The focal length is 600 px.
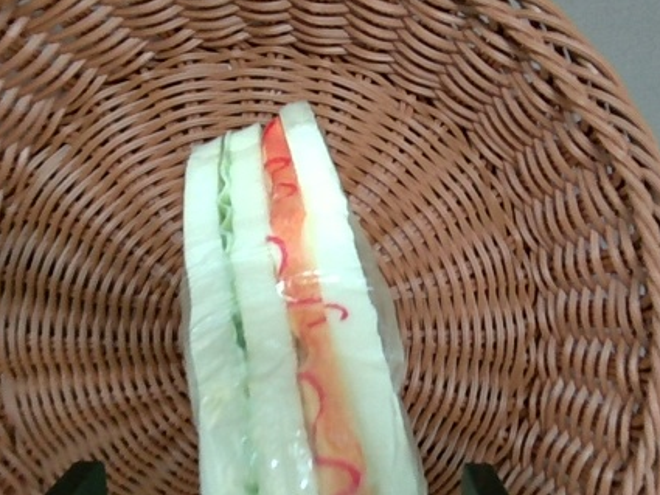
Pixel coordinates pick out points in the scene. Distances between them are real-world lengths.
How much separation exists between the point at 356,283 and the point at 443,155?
0.317 ft

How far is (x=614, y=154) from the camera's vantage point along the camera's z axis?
0.19 metres

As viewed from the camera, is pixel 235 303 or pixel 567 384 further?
pixel 567 384

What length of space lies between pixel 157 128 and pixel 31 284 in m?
0.08

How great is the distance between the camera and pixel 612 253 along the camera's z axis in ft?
0.67

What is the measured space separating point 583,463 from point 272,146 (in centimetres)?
15.6

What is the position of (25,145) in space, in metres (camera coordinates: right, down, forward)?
(-0.114, -0.038, 0.228)

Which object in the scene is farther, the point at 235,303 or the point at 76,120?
the point at 76,120

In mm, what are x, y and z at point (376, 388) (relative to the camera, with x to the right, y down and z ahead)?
(11, 34, 142)

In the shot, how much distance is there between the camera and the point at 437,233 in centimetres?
23.5

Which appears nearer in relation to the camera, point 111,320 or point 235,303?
point 235,303

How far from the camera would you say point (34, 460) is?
24.0 cm

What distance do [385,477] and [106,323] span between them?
148 millimetres

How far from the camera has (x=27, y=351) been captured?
237mm

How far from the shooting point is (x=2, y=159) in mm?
225

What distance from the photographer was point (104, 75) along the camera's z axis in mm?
225

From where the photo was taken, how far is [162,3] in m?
0.21

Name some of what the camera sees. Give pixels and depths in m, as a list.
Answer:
- sandwich [298,382]: 0.142 m
- basket [17,211]: 0.234 m
